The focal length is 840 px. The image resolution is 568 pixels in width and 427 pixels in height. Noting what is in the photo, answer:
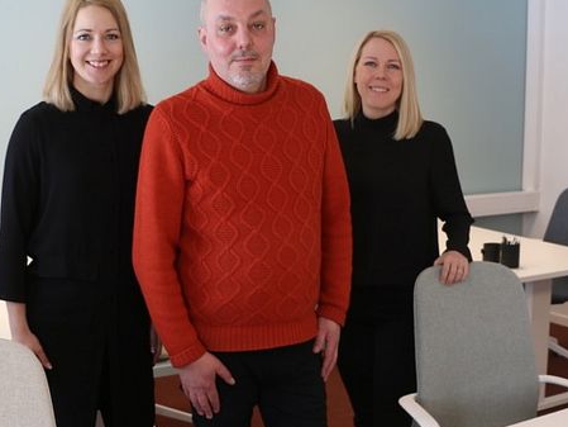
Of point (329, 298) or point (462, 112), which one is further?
point (462, 112)

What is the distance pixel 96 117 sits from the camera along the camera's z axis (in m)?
2.04

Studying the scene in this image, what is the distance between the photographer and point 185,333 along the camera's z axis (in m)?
1.85

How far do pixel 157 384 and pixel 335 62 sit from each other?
1.89 metres

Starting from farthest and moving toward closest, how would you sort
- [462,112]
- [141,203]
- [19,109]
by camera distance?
[462,112], [19,109], [141,203]

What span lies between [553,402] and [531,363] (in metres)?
1.76

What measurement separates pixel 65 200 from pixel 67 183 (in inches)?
1.7

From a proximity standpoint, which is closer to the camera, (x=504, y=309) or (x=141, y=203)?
(x=141, y=203)

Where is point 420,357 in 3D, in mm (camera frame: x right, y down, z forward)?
(332, 351, 2081)

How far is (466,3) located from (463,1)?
0.02 meters

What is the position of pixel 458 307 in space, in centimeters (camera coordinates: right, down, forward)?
(44, 24, 216)

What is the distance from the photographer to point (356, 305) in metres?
2.39

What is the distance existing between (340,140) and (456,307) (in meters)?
0.60

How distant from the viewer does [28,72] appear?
3.66 metres

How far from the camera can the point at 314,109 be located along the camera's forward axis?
2.02 meters

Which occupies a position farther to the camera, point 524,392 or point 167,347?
point 524,392

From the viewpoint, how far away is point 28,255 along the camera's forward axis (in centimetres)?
200

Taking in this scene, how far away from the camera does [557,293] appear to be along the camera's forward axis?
4039 mm

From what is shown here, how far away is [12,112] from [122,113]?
5.80 ft

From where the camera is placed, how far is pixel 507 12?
16.4ft

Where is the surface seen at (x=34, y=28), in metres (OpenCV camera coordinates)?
(-1.10, -0.81, 3.64)

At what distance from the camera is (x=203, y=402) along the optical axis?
1905 millimetres

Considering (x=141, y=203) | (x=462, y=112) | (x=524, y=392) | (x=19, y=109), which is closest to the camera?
(x=141, y=203)
